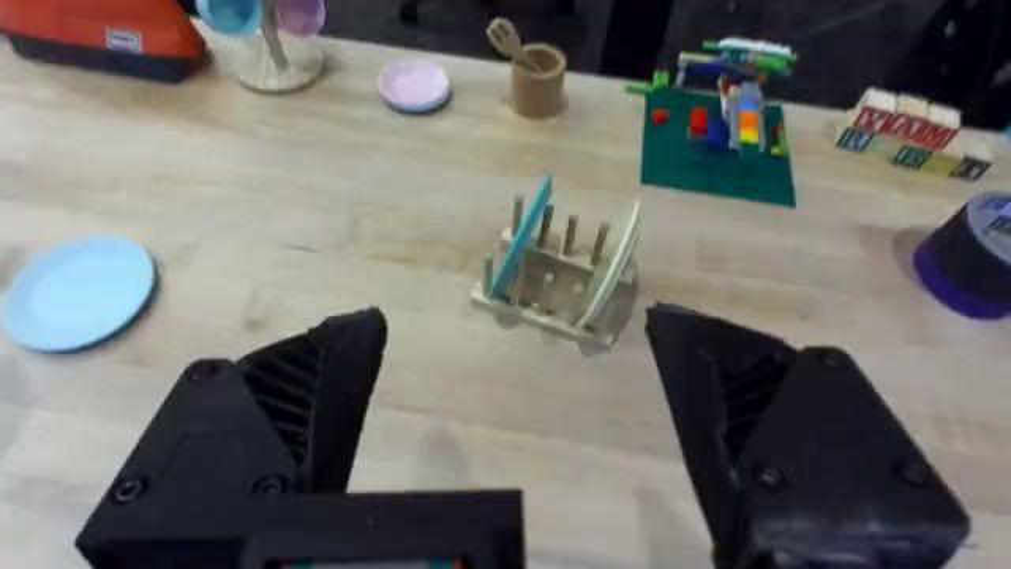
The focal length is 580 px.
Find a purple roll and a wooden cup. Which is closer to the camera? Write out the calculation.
Purple roll: pixel (964, 252), depth ≈ 50.3 cm
Wooden cup: pixel (539, 79), depth ≈ 60.3 cm
Compare the depths: 50.3 < 60.3
Answer: purple roll
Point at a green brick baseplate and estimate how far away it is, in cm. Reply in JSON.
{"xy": [719, 143], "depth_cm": 61.3}
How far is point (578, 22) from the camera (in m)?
2.091
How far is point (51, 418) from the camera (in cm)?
43.5
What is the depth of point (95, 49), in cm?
63.2
